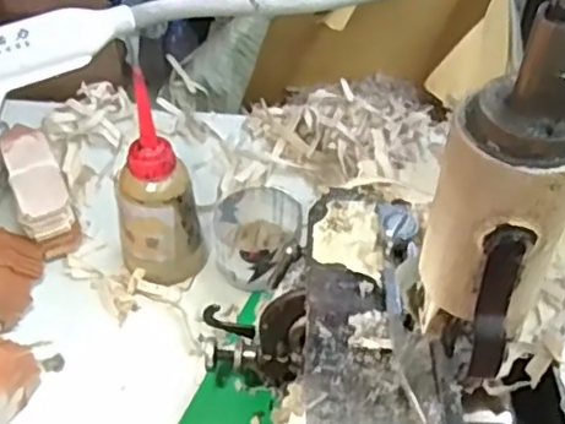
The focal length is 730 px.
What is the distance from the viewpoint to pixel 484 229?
264 millimetres

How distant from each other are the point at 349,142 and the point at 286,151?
2.39 inches

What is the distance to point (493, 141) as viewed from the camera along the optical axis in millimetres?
249

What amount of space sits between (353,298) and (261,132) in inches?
12.68

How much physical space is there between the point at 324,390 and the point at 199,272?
0.246 meters

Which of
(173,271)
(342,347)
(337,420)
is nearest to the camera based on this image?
(337,420)

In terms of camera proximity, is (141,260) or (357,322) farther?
(141,260)

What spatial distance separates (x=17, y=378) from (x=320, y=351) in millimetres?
223

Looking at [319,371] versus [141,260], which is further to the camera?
[141,260]

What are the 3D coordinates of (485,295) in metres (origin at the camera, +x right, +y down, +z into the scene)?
(0.077, 0.032, 0.280)

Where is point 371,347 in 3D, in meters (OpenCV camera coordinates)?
(0.047, 0.071, 0.387)

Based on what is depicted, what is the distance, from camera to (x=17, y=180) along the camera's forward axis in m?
0.576

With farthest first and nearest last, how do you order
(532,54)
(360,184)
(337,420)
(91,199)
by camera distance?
(91,199) → (360,184) → (337,420) → (532,54)

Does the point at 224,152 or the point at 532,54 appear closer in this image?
the point at 532,54

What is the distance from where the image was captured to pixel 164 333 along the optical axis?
55.1 cm

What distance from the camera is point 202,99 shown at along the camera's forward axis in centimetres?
99.7

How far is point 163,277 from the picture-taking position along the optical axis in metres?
0.571

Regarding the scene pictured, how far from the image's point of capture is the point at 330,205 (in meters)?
0.455

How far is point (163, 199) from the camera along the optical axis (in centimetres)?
52.1

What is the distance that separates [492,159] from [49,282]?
424 mm

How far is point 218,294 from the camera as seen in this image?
57.5 cm

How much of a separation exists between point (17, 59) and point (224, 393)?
0.314 m

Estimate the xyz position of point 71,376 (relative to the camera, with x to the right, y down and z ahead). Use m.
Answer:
(-0.153, 0.120, 0.527)
